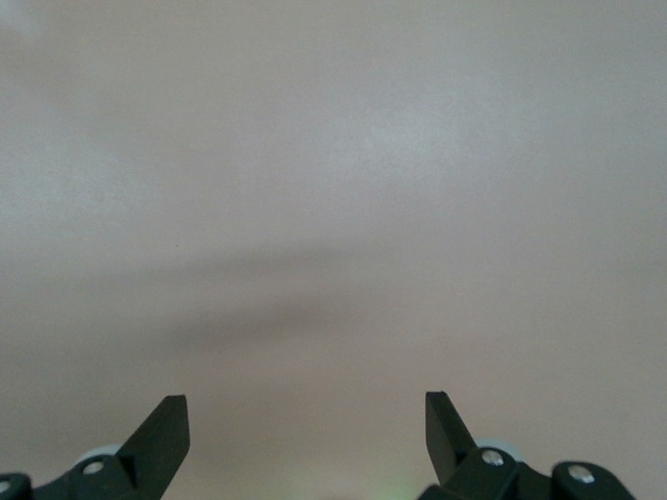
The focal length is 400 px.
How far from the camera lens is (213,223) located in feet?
2.06

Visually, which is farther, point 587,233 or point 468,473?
point 587,233

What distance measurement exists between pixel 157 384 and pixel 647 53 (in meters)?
0.91

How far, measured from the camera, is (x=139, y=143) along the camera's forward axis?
23.98 inches

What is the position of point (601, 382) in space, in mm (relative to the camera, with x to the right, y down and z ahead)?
(436, 215, 655)

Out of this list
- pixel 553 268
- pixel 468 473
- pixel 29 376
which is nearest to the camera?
pixel 468 473

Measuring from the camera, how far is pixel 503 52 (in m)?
0.58

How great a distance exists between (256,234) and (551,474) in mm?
561

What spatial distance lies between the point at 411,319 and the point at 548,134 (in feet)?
1.14

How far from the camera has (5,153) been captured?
0.61 meters

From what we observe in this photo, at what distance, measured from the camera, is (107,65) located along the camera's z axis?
0.59 m

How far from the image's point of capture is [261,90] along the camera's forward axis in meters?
0.59

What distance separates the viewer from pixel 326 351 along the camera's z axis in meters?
0.66

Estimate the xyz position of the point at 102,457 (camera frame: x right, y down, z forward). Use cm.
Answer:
(-6.8, 6.0, 11.6)

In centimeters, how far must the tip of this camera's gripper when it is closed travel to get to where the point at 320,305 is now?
48.0

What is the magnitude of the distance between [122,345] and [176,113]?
38.5 centimetres

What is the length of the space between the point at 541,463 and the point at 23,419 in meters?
0.89

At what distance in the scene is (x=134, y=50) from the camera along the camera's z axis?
588 mm

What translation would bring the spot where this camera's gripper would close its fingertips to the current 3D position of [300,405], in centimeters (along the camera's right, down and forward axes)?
(-4.8, 19.8, 50.8)

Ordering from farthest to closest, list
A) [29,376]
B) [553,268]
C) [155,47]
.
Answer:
1. [29,376]
2. [553,268]
3. [155,47]

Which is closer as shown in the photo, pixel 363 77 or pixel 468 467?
pixel 468 467

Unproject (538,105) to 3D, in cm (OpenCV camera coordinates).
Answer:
(29.8, -21.5, 58.9)

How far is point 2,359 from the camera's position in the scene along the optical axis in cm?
66.7

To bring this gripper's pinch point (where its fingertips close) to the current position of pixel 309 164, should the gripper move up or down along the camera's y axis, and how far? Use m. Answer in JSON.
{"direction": "up", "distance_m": 0.192}

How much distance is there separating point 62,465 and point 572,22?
108.1 cm

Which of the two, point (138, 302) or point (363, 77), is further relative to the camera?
point (138, 302)

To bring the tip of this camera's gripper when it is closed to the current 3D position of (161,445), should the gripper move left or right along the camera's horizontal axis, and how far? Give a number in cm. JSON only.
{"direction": "left", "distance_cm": 4.5}
